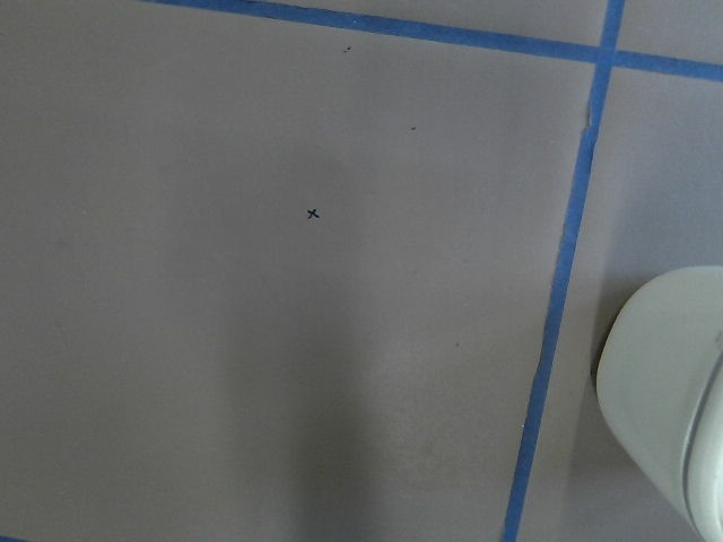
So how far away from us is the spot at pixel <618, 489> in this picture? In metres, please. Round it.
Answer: The depth is 0.35 meters.
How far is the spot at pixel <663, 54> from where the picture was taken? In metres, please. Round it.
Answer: I'd say 0.32 meters.
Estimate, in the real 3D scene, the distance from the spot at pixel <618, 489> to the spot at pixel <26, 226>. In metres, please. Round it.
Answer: Roughly 0.44 meters.
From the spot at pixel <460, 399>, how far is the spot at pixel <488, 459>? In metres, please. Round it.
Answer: The distance is about 0.05 meters.
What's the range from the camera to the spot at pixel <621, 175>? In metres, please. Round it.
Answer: That's 0.33 meters.
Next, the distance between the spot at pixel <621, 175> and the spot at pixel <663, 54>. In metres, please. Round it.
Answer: Around 0.08 meters, point to point.
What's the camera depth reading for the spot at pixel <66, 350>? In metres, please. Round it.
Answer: Somewhere near 0.36 meters.
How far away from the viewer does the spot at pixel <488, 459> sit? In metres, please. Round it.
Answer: It's 0.35 meters away.
